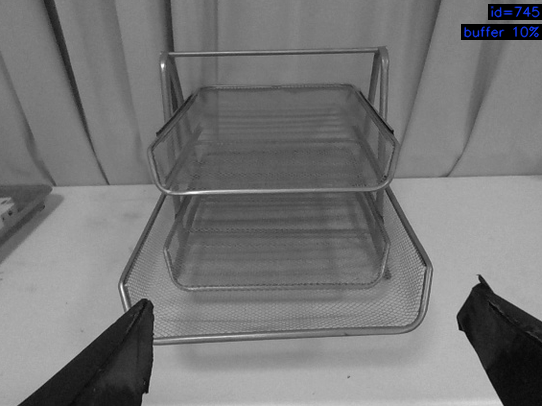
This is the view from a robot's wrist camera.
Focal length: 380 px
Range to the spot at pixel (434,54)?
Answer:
about 61.3 cm
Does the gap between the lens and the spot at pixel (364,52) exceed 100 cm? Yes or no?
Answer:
no
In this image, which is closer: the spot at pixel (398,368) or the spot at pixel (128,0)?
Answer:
the spot at pixel (398,368)
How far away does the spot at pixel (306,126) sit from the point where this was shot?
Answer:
about 68.2 cm
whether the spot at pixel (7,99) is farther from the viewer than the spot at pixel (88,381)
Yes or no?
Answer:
yes
